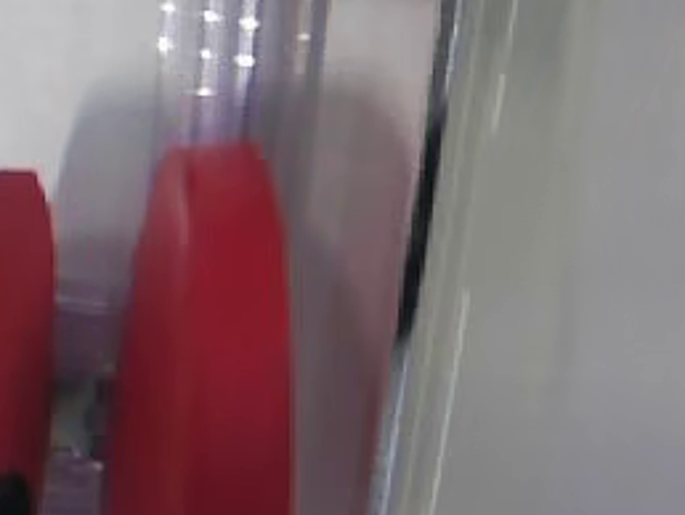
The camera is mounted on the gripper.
Operator: Depth to the surface at (476, 487), please. Answer in meters. Round it. Just the number.
Robot: 0.19
Operator: What's the camera depth reading for the surface at (269, 394) in meters? Round it. Just the number.
Robot: 0.11
Operator: The surface at (373, 495) — depth in meters? Round it. Just the number.
Robot: 0.19
